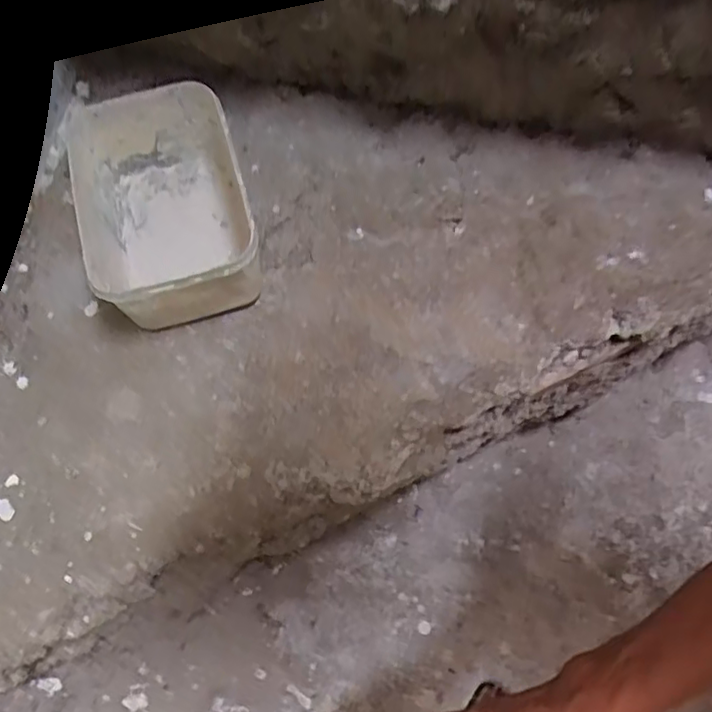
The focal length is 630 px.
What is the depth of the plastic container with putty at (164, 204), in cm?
56.3
